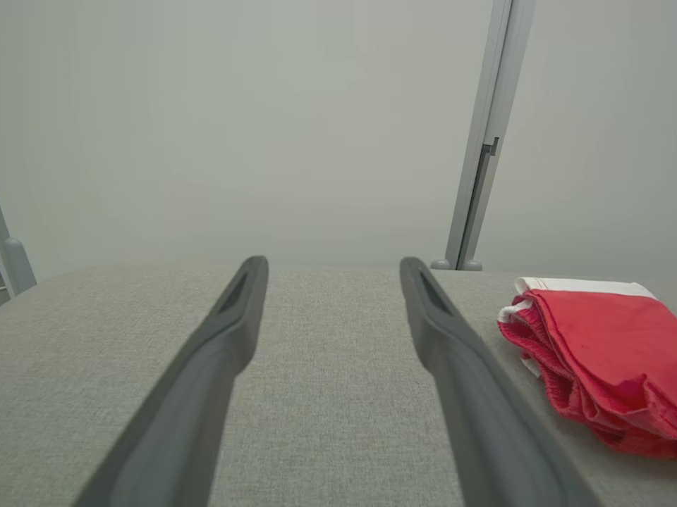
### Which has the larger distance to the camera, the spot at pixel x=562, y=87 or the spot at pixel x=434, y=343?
Of the spot at pixel x=562, y=87 and the spot at pixel x=434, y=343, the more distant from the viewpoint is the spot at pixel x=562, y=87.

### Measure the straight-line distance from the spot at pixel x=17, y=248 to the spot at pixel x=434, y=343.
A straight line from the spot at pixel x=17, y=248 to the spot at pixel x=434, y=343 would be 42.2 in long.

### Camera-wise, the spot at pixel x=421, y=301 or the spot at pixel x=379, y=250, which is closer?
In the comparison between the spot at pixel x=421, y=301 and the spot at pixel x=379, y=250, the closer to the camera is the spot at pixel x=421, y=301.

